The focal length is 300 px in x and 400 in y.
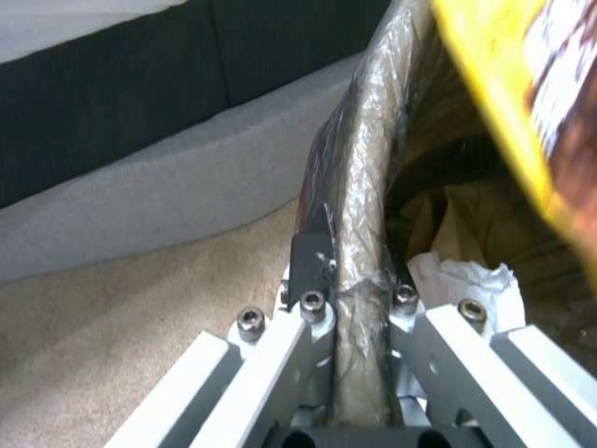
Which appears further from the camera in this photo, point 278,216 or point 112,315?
point 278,216

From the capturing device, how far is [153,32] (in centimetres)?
33.4

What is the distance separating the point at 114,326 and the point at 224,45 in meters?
0.370

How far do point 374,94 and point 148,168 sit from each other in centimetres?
39.8

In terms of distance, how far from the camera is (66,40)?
294mm

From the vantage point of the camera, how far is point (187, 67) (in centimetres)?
37.9

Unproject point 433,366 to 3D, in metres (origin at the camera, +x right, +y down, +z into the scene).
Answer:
(0.036, 0.028, 0.080)

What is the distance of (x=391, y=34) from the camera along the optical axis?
111mm

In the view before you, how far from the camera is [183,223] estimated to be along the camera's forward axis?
20.33 inches

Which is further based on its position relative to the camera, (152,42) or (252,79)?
(252,79)

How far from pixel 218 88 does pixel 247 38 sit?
6.4cm

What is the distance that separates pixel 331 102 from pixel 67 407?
1.759ft

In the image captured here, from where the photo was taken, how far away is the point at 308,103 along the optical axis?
485mm

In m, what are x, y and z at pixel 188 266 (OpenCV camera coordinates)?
(-0.194, 0.054, 0.533)

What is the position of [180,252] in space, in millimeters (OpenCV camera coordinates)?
(-212, 36, 545)

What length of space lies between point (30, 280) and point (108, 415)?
0.828 ft

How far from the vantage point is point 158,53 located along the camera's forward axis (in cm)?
35.0

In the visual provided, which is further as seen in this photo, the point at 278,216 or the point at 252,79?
the point at 278,216

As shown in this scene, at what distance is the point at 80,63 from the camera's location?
31.3 centimetres

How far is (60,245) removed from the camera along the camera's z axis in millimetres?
477

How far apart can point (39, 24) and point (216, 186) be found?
0.842 feet
